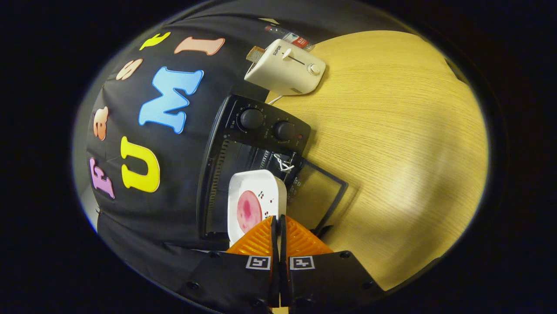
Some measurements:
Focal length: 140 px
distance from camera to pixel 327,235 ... 7.9 inches
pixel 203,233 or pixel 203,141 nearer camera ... pixel 203,233
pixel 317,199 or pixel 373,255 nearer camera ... pixel 373,255
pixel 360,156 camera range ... 7.6 inches
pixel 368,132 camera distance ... 7.4 inches
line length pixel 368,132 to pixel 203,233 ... 14.8 inches
